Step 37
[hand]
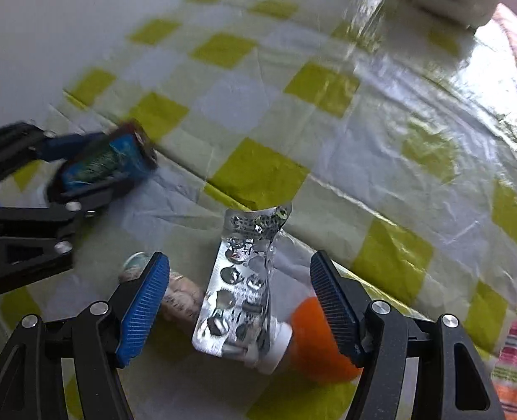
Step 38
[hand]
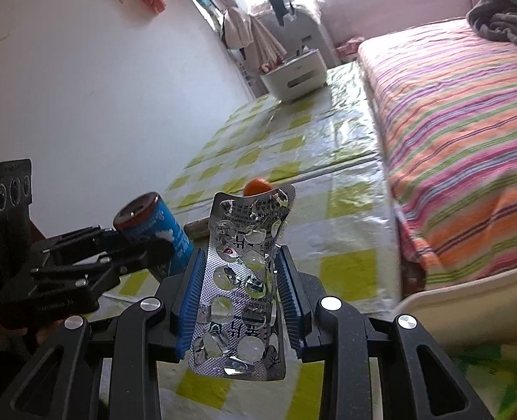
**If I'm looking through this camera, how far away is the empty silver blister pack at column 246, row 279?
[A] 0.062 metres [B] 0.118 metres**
B

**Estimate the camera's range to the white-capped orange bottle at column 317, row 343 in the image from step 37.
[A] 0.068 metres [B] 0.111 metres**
B

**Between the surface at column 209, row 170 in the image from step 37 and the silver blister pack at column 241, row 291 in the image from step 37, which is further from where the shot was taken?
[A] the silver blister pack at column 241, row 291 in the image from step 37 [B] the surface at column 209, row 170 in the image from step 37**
B

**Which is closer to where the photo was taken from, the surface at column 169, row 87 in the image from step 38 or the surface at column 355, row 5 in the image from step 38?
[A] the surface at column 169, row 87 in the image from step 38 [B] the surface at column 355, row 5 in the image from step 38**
A

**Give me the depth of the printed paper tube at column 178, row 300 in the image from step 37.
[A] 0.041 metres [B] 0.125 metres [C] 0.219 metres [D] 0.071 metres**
B

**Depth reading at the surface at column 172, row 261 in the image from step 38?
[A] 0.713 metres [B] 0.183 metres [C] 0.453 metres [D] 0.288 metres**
B

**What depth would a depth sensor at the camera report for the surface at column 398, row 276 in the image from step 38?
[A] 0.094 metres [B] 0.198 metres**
B

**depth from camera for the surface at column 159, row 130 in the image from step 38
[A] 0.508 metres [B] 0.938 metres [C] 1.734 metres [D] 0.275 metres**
B

